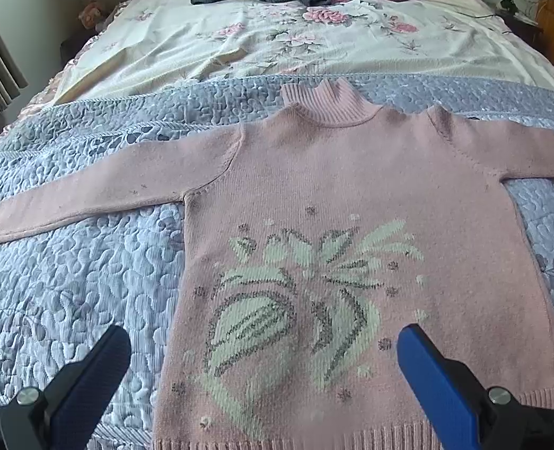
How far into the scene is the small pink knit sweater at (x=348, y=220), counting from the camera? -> 38.8 cm
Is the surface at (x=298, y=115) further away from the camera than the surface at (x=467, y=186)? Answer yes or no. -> yes
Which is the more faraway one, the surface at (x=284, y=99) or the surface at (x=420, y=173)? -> the surface at (x=284, y=99)
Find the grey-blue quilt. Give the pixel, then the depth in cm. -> (x=51, y=273), 34.0 cm
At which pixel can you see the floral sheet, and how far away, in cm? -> (x=289, y=40), 77.9 cm
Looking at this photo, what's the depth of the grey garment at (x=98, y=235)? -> grey garment not visible
